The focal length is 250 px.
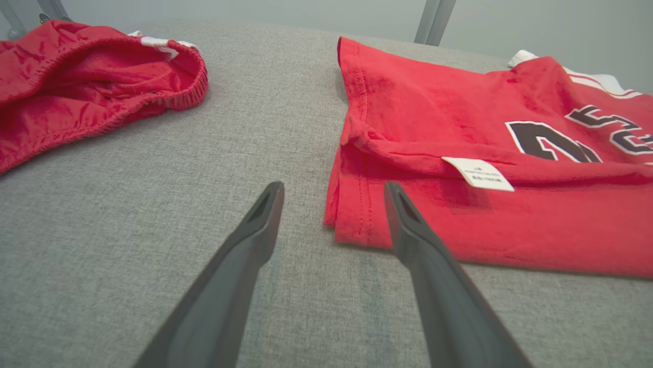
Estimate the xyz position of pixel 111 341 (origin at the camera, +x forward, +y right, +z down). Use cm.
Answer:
(10.2, -9.4, 7.3)

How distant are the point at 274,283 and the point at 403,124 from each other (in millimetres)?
141

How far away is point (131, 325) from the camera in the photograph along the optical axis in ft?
0.347

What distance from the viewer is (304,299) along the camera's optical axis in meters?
0.118

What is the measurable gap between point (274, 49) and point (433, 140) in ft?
0.669

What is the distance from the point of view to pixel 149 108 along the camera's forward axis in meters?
0.177

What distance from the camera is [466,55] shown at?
32.9 centimetres

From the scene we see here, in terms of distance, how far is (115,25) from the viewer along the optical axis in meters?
0.670

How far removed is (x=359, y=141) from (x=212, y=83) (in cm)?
15.6

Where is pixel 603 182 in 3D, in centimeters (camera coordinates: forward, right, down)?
(16.9, 19.9, 0.7)

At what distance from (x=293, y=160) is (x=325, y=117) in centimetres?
5.2

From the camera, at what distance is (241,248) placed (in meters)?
0.072

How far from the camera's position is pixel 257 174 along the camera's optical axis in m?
0.158

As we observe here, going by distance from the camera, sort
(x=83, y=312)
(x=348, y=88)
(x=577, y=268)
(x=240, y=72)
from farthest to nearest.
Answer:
1. (x=240, y=72)
2. (x=348, y=88)
3. (x=577, y=268)
4. (x=83, y=312)

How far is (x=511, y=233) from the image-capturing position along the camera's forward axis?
5.55 inches

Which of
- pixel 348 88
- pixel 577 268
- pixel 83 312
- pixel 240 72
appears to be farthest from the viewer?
pixel 240 72

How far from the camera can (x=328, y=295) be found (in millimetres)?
119

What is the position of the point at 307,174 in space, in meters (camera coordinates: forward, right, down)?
(0.162, -0.012, 0.000)

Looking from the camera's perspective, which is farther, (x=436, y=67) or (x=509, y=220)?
(x=436, y=67)

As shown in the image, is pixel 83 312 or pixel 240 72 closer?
pixel 83 312

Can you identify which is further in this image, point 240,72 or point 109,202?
point 240,72

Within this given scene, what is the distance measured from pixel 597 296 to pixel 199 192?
0.232m

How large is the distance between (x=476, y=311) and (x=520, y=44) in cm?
82.5
